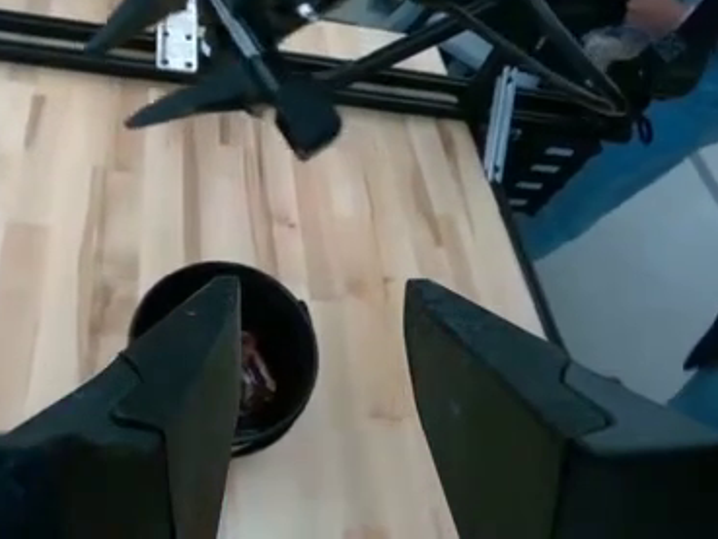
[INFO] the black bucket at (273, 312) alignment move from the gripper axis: Left 7 millimeters and down 221 millimeters.
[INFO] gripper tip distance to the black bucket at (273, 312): 433 millimeters.
